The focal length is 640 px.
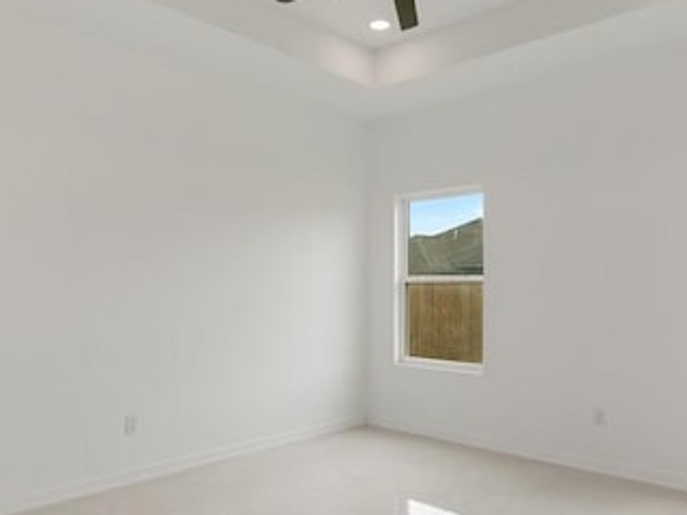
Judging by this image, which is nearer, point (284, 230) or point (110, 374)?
point (110, 374)

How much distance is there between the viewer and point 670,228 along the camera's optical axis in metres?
4.09

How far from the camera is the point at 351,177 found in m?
5.67

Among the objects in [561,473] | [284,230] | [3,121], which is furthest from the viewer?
[284,230]

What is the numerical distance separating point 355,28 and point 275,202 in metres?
1.40

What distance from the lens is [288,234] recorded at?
512 centimetres

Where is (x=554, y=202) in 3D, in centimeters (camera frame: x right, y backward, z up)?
(152, -462, 38)

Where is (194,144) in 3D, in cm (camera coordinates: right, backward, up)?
(-104, -450, 78)

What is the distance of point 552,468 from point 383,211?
8.36 ft

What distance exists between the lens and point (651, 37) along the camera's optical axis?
397cm

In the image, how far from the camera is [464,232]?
529 centimetres

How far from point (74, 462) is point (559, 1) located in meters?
4.03

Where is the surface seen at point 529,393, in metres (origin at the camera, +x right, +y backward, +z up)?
(1.37, -4.68, -1.01)

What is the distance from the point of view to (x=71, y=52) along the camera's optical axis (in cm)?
387

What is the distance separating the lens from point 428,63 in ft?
15.2

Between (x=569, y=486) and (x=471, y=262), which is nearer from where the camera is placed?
(x=569, y=486)

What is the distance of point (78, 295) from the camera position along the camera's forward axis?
151 inches

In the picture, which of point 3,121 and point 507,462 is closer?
point 3,121

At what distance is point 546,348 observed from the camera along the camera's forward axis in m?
4.61

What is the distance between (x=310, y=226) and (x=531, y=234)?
1754 mm

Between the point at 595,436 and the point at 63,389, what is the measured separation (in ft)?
11.4

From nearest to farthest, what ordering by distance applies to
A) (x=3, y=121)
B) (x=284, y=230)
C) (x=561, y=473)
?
1. (x=3, y=121)
2. (x=561, y=473)
3. (x=284, y=230)

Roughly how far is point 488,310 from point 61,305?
3.04 meters
